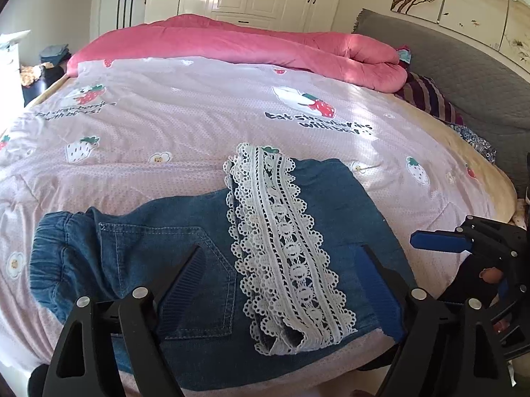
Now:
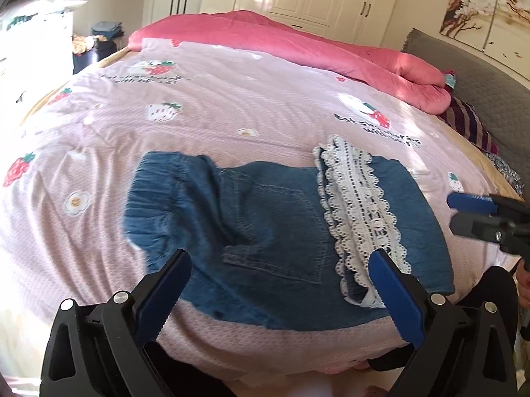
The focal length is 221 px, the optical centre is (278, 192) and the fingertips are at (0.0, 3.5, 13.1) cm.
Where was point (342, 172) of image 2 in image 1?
[250, 188]
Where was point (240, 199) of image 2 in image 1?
[123, 258]
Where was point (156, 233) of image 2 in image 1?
[52, 303]
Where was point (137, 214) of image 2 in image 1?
[37, 286]
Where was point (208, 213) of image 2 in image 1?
[90, 279]
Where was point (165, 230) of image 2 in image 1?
[55, 302]
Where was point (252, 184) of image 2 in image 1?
[142, 231]
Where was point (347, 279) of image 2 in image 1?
[258, 325]
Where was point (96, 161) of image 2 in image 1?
[24, 219]
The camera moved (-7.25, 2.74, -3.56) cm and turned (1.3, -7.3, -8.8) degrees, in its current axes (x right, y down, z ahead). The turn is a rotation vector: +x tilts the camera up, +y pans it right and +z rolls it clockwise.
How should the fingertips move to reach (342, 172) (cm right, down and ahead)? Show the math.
In image 1: (250, 188)
Lens distortion: small
With the camera's turn undone = (250, 188) rotated by (-1.3, 7.3, 8.8) degrees = (279, 191)
Parallax in x = 279 − 342 = -63 px
Pixels from centre = 279 − 278 = 1 px
Depth = (focal length × move right − pixels from centre × move ahead) ÷ parallax = (221 × (-7.25) − 1 × (-3.56)) ÷ (-63) = (-1602.25 − (-3.56)) ÷ (-63) = -1598.69 ÷ (-63) = 25.4 cm
Right of the camera ≈ 7.6 cm
Down from the camera ≈ -2.4 cm
From the fingertips = (right, down, depth) − fingertips = (7.6, -2.4, 25.4) − (0.0, 3.5, 13.1) = (7.6, -5.9, 12.3) cm
Between the fingers? no
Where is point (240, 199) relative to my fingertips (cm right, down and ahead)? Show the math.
In image 1: (123, 258)
Lens distortion: too large to triangulate
Depth by eye ≈ 17.8 cm
Right of the camera = (x − centre x) × depth ÷ focal length = (240 − 278) × 17.8 ÷ 221 = -3.1 cm
Down from the camera = (y − centre y) × depth ÷ focal length = (199 − 192) × 17.8 ÷ 221 = 0.6 cm
From the fingertips = (right, down, depth) − fingertips = (-3.1, 0.6, 17.8) − (0.0, 3.5, 13.1) = (-3.1, -2.9, 4.7) cm
Between the fingers? no
